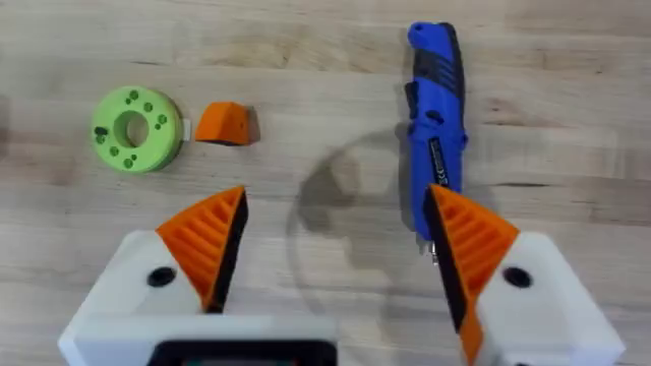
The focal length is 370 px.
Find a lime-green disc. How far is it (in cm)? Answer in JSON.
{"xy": [143, 158], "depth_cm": 37.6}
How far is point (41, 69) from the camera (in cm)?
40.2
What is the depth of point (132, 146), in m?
0.390
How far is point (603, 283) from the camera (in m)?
0.371
